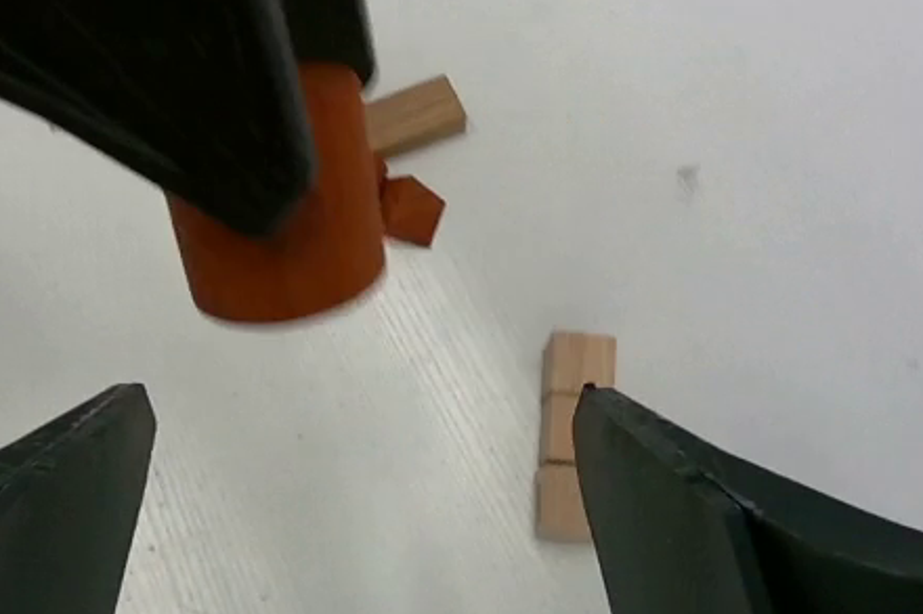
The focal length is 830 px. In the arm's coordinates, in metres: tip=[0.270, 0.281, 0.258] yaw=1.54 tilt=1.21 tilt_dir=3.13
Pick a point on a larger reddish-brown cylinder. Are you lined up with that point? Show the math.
Larger reddish-brown cylinder: pixel (303, 271)
Where the gripper would land, going straight down: (358, 403)
Offset right in the image ≈ -0.004 m
Offset up in the image ≈ 0.007 m
Image right, in the arm's axes = (cos(yaw), sin(yaw)) = (cos(1.54), sin(1.54)) = (0.031, 1.000)
Image up, in the arm's axes = (-sin(yaw), cos(yaw)) = (-1.000, 0.031)
Move = offset right · image right + offset up · image up = -0.004 · (0.031, 1.000) + 0.007 · (-1.000, 0.031) = (-0.007, -0.004) m
Target = tip + move = (0.270, 0.281) + (-0.007, -0.004) = (0.263, 0.277) m
Length of the move = √((-0.007)² + (-0.004)²) = 0.008 m
Lined up (within 0.02 m)? 0.008 < 0.02, so yes
